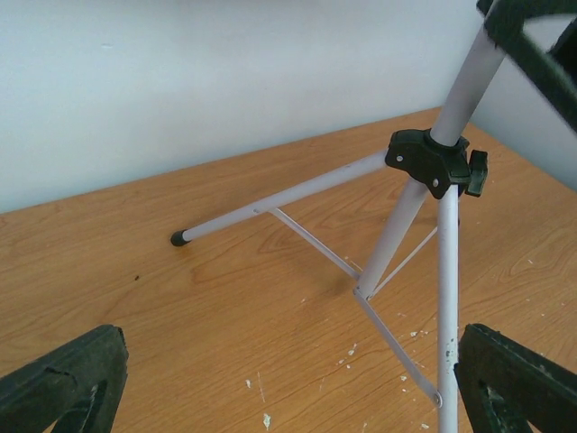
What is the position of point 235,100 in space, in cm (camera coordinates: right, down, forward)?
(-7.6, -17.8, 53.5)

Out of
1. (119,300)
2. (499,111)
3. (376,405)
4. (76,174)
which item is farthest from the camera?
(499,111)

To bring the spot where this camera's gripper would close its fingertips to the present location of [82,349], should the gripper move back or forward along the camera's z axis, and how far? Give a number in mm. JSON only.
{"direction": "back", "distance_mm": 19}

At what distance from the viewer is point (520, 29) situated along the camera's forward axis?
0.148 m

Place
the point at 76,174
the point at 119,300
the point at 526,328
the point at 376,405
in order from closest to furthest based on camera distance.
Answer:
the point at 376,405 → the point at 119,300 → the point at 526,328 → the point at 76,174

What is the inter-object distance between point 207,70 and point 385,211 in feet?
1.083

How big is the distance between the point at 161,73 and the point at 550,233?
628 millimetres

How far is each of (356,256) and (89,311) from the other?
32.8 centimetres

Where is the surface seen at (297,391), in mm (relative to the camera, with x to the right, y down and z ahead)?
(12, 173, 350)

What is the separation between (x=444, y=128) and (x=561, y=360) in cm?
35.9

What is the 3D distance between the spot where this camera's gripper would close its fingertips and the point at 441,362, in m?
0.198

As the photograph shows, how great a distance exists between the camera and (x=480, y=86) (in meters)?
0.207

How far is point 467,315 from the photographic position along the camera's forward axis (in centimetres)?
43.5

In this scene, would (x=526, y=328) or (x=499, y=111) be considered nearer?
(x=526, y=328)

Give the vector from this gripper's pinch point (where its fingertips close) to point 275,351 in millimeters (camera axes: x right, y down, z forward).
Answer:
(-12, 108, 280)

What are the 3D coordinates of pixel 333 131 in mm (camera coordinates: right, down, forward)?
(93, -168, 688)

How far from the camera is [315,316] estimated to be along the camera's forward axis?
410 mm

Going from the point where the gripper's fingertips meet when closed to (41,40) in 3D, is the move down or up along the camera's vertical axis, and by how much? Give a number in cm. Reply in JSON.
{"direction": "up", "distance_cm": 21.9}

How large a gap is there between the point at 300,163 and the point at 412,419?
0.402 m

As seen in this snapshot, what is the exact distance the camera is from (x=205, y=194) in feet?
1.721

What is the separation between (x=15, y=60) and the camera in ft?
1.194

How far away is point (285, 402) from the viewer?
34.1 cm

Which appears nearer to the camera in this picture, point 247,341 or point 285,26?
point 247,341

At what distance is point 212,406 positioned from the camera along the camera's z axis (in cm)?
33.1

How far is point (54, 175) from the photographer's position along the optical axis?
0.470m

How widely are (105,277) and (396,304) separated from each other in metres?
0.350
